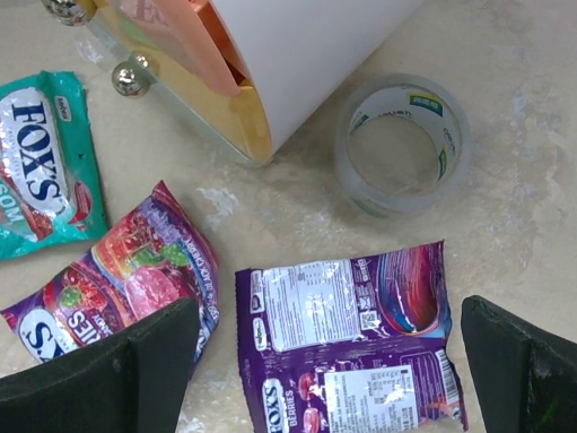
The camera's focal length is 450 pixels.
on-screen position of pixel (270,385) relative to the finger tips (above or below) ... below
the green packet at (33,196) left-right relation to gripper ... left
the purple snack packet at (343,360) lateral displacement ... 0.009 m to the right
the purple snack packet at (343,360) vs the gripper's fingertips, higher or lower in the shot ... lower
